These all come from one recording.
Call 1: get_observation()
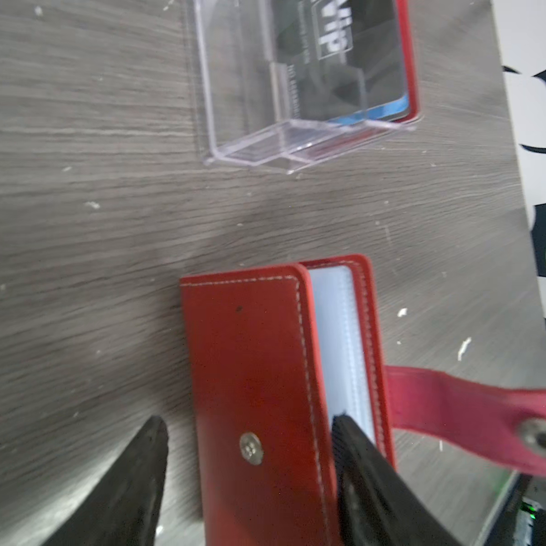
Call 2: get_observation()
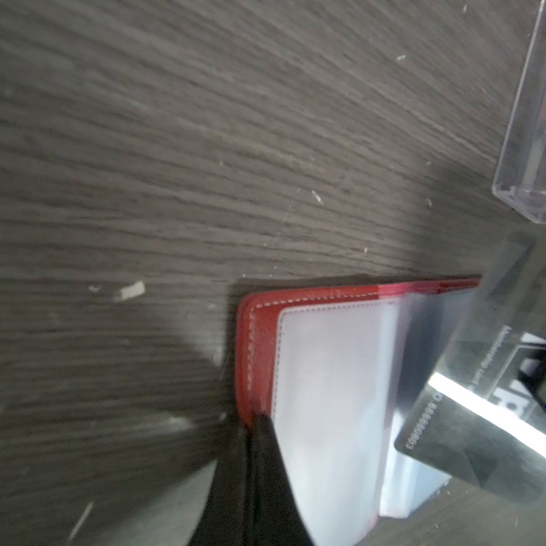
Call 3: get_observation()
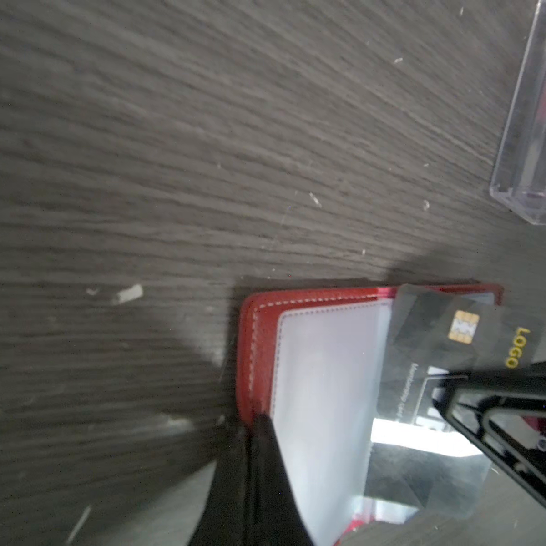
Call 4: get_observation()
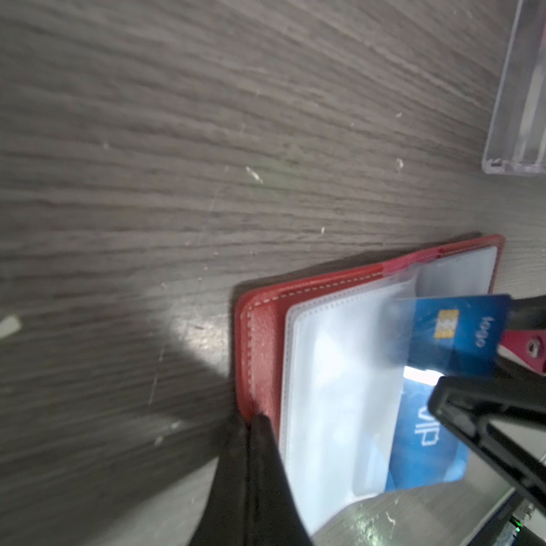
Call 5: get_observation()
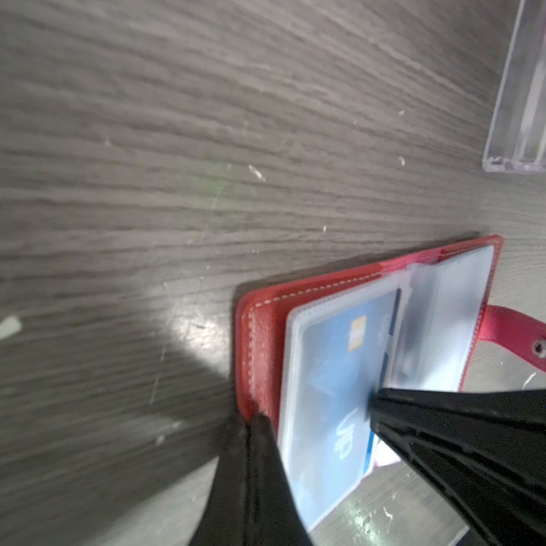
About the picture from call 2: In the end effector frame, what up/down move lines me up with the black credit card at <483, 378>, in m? 0.009 m up.
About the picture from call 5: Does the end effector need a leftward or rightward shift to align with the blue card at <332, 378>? Looks like right.
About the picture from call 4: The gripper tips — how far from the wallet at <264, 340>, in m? 0.031 m away.
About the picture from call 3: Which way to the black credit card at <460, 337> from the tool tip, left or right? Right, I think.
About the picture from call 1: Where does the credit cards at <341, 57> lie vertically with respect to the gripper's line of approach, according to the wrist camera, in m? Offset is 0.104 m up.
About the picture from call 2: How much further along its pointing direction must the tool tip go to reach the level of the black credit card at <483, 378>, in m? About 0.013 m, forward only.
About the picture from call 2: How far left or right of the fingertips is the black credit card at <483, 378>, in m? Close to 0.082 m right.
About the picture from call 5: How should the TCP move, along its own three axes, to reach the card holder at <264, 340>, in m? It needs 0.007 m right, 0.031 m up and 0.007 m forward.
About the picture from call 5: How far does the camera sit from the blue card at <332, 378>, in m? About 0.102 m.
